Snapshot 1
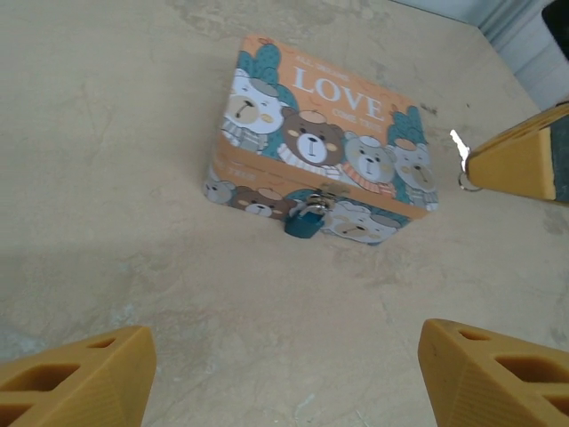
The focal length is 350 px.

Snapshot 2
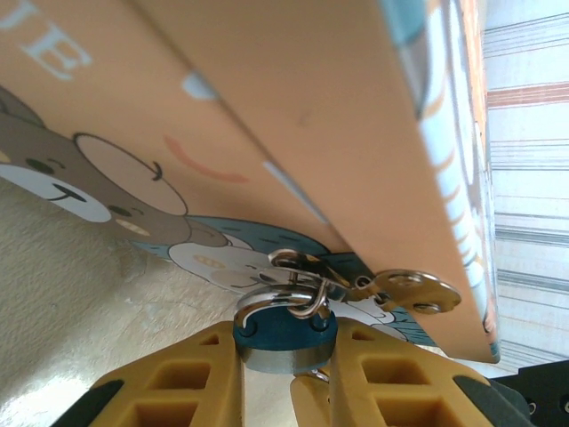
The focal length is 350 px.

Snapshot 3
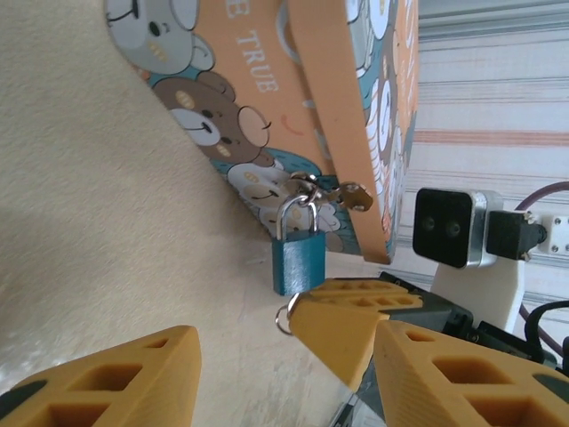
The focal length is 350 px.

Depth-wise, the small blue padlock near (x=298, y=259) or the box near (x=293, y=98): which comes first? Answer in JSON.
{"result": "box"}
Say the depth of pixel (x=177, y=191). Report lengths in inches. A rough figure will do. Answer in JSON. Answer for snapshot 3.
{"result_in": 5}
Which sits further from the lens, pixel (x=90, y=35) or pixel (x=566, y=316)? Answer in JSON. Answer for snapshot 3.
{"result": "pixel (x=566, y=316)"}
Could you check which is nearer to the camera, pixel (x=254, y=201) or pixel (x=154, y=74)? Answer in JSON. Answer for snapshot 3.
{"result": "pixel (x=154, y=74)"}
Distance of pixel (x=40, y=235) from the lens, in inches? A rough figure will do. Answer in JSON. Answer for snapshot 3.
{"result_in": 4}
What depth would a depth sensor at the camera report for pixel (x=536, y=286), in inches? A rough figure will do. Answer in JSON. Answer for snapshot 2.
{"result_in": 22}
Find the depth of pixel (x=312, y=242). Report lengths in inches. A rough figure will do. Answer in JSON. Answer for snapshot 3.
{"result_in": 6}
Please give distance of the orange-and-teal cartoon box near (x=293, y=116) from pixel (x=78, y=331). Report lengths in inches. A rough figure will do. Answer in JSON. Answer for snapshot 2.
{"result_in": 4}
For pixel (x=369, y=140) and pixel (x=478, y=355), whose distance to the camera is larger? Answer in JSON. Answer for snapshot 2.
{"result": "pixel (x=478, y=355)"}
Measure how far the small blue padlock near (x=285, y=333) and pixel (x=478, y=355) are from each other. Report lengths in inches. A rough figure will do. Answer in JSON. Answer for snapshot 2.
{"result_in": 2}
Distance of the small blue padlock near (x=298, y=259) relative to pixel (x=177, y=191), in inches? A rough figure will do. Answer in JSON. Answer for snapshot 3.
{"result_in": 2}
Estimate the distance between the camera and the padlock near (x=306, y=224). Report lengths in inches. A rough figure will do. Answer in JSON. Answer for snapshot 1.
{"result_in": 11}
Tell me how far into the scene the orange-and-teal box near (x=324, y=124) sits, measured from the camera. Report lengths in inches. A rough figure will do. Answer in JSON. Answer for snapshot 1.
{"result_in": 10}
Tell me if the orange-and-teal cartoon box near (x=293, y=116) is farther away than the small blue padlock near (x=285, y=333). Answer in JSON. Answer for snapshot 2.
{"result": false}
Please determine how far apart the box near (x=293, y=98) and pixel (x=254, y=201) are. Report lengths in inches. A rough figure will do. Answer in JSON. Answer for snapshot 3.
{"result_in": 3}
